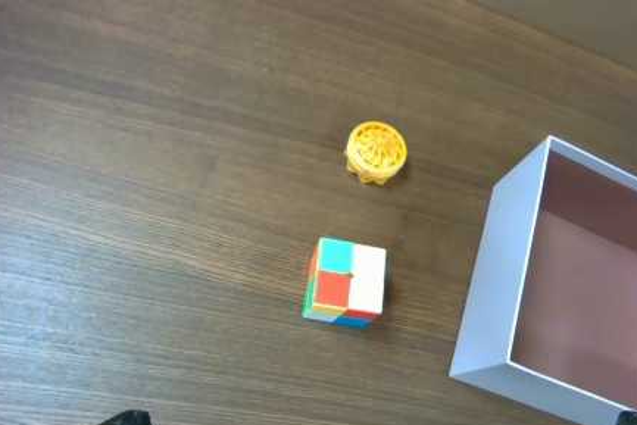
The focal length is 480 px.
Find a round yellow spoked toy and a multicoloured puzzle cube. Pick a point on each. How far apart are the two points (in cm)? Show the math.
Round yellow spoked toy: at (375, 152), depth ≈ 40.7 cm
Multicoloured puzzle cube: at (346, 269), depth ≈ 33.8 cm
Offset across the image ≈ 10.1 cm
Depth offset = 40.7 − 33.8 = 6.9 cm
Total distance = √(offset across the image² + depth offset²) = √(10.1² + 6.9²) = 12.2 cm
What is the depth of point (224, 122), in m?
0.402
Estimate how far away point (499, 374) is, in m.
0.336
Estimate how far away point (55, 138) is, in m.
0.358
